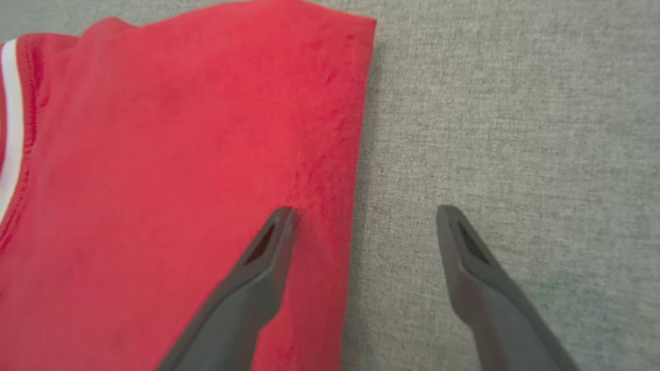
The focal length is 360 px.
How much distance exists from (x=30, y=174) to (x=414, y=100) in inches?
7.47

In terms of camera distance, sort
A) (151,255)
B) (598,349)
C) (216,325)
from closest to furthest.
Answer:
1. (216,325)
2. (598,349)
3. (151,255)

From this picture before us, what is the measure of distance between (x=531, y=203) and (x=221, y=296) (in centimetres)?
9.3

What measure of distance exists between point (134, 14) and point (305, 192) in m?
0.160

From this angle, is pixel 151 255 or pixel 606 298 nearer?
pixel 606 298

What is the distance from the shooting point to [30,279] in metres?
0.170

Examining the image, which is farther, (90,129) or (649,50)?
(90,129)

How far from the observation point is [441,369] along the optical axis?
0.371 feet

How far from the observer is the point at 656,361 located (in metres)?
0.090

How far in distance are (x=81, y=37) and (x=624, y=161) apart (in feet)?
0.738

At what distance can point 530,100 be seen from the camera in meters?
0.112

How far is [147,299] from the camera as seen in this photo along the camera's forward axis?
14.3 cm

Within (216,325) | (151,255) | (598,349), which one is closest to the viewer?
(216,325)

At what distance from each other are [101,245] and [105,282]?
0.015 m

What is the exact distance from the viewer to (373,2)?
14.1 cm

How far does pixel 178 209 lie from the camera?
0.140 meters

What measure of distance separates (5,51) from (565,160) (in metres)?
0.257

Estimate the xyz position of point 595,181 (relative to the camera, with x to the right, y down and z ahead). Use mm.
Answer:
(79, -1, 101)

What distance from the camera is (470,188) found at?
115mm

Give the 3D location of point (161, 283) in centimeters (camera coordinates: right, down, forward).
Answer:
(-6.5, 3.8, 14.1)

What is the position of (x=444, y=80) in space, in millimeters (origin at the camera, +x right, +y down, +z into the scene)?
(40, -37, 124)

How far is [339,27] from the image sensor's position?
0.401 feet

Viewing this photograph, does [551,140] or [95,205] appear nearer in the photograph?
[551,140]
